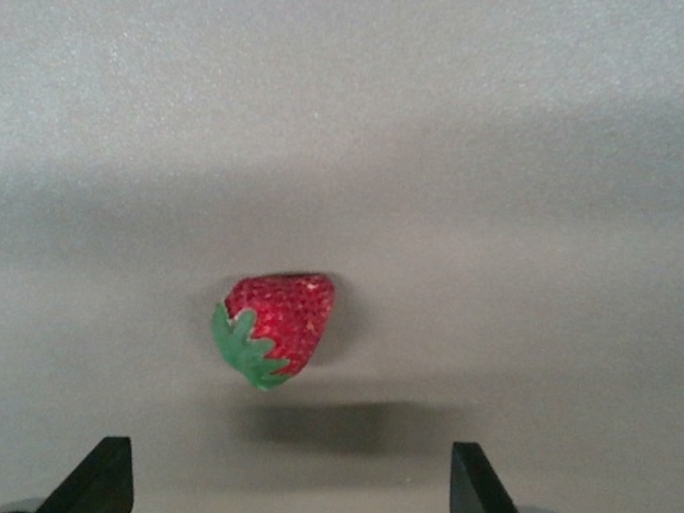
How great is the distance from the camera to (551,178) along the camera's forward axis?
0.502ft

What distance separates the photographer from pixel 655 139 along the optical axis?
14.9 centimetres

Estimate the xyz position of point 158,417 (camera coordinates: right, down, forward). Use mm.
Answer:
(-62, 55, 180)

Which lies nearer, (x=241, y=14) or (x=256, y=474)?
(x=241, y=14)

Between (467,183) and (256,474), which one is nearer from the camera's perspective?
(467,183)

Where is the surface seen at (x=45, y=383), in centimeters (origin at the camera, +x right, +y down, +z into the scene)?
(-10.1, 4.4, 18.0)

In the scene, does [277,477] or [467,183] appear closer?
[467,183]

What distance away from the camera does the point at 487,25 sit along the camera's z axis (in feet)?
0.475

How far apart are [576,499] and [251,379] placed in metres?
0.114

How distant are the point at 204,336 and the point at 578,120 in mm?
127

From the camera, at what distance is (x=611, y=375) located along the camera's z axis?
0.165m

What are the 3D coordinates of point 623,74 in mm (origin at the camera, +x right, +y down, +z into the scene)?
(74, -48, 145)

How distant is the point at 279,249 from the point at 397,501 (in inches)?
3.71

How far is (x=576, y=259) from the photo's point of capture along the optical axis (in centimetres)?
15.8

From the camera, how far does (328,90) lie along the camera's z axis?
5.96 inches

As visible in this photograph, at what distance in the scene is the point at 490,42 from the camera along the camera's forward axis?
146 mm

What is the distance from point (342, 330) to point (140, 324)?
0.065 m

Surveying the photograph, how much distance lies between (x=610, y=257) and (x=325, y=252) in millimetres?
82

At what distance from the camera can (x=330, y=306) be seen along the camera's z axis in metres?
0.160

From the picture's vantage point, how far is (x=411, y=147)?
0.504 ft

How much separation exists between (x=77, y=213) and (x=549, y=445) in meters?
0.165
